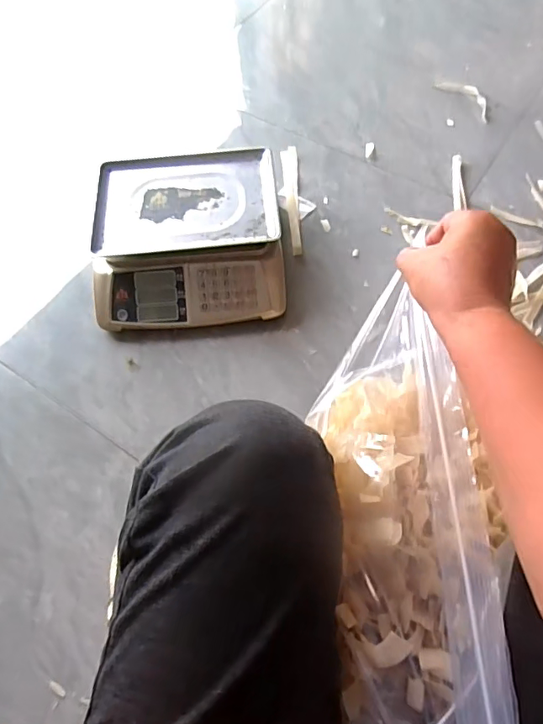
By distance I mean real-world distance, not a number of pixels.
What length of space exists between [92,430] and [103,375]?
10.1 cm

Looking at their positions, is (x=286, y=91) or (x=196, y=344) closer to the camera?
(x=196, y=344)

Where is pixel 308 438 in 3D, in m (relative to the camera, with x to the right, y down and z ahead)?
(0.029, 0.061, 0.398)

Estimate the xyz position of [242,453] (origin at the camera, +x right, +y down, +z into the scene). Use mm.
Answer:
(-21, 67, 360)

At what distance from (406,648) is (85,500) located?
1.922 feet

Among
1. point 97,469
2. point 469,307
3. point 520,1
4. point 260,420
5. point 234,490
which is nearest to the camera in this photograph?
point 469,307

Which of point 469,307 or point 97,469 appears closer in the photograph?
point 469,307

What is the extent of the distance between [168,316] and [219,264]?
5.16 inches

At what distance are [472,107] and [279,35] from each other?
0.539m

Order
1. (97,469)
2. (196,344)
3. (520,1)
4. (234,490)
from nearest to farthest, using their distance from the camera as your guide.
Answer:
(234,490) → (97,469) → (196,344) → (520,1)

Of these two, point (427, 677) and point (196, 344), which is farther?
point (196, 344)

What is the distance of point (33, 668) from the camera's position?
0.681 meters

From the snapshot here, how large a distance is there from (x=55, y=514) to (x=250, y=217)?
59.5 cm

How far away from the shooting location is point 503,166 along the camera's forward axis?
1.074 meters

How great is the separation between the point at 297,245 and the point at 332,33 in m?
0.733

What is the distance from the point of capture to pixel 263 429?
0.377 m

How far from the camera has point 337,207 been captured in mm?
1038

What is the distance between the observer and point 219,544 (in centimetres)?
33.6

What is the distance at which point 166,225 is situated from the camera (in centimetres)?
90.1

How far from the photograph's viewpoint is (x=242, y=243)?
0.871 m

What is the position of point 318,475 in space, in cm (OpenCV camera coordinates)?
(3.7, 8.9, 38.5)

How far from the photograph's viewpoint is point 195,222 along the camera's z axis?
0.900 m

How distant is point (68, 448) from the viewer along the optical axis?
0.815m
